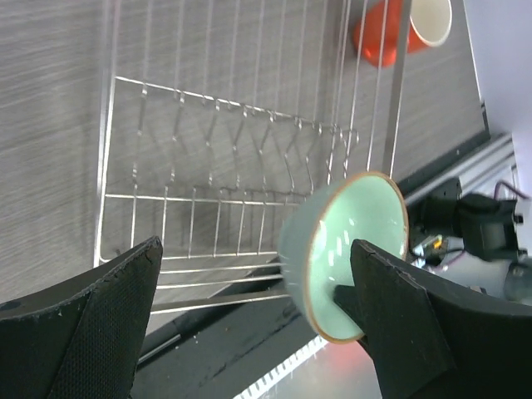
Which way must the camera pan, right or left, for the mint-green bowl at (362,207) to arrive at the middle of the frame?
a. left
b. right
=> b
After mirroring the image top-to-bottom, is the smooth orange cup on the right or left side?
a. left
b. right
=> b
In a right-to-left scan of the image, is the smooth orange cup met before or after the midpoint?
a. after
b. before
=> b
